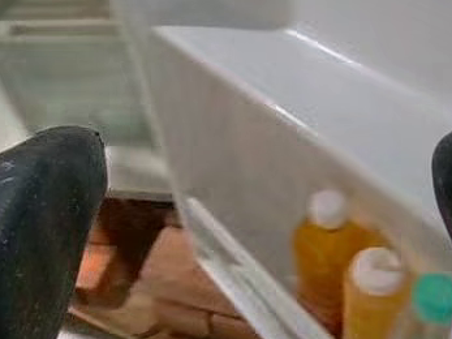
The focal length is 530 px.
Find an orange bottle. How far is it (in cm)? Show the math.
Pixel: (378, 278)
Edge pixels: (344, 300), (397, 318)
Size in pixels = sqrt((397 - 344)**2 + (318 - 300)**2) = 56 px
Real size ~ 4.4 cm
Distance from the camera = focal length * real size / size in pixels = 530 * 4.4 / 56 = 41.6 cm
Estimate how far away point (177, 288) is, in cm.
80.8
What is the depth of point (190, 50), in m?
0.440
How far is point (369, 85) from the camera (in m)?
0.350
